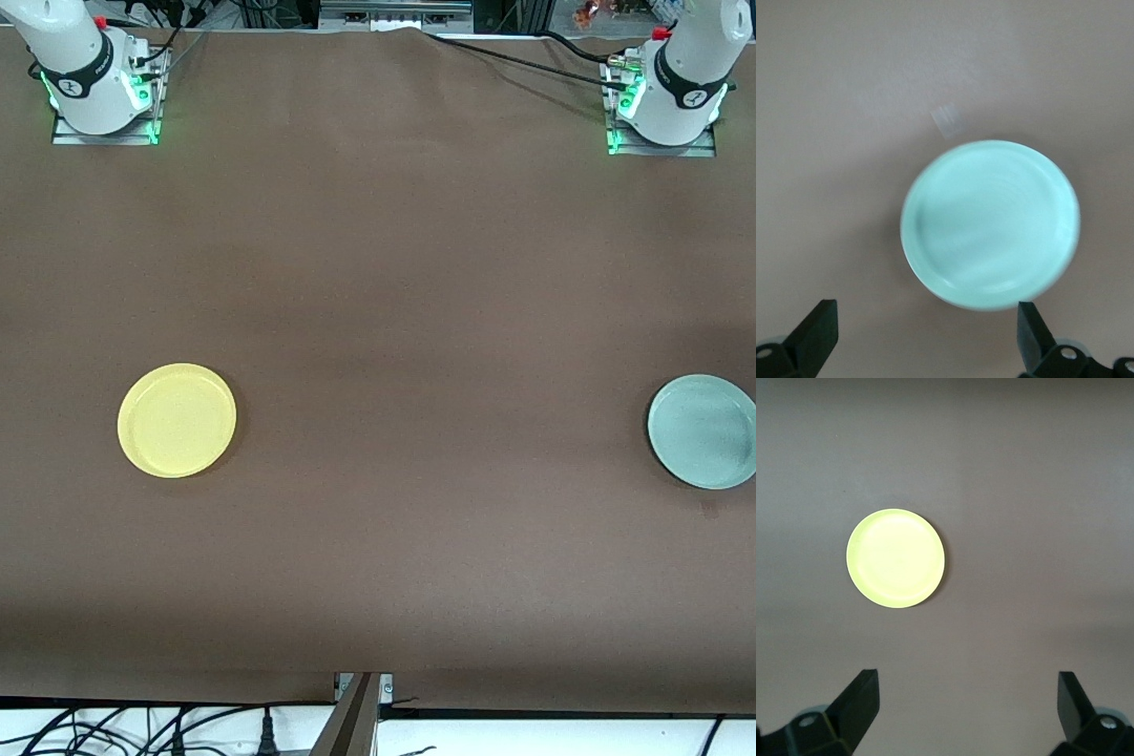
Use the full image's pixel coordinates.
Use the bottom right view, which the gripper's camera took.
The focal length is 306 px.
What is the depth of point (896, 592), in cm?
58.2
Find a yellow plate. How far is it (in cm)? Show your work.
Position in the image: (896, 557)
Edge pixels: (845, 558), (945, 558)
Apparent size = 945 - 845 = 100 px
Actual size: about 18.7 cm
Distance = focal length * actual size / apparent size = 306 * 18.7 / 100 = 57.2 cm
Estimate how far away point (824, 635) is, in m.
0.603
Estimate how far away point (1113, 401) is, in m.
0.535
